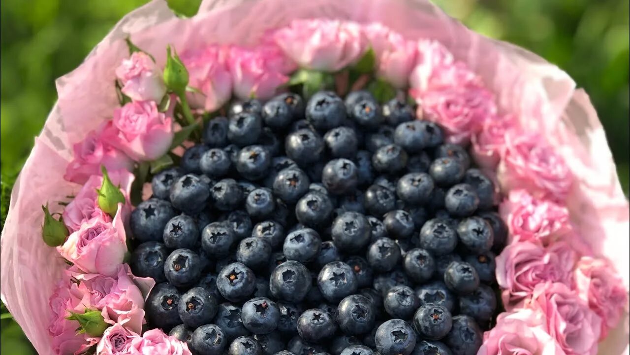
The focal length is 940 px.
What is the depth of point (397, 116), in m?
0.38
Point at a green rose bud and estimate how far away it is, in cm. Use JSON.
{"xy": [175, 74], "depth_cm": 35.5}
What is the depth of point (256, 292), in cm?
33.0
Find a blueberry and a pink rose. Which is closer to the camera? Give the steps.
Blueberry: at (150, 219), depth ≈ 33.8 cm
Pink rose: at (321, 43), depth ≈ 38.1 cm
Comparison: 33.8 < 38.1
Closer to the camera: blueberry
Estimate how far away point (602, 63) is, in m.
0.48
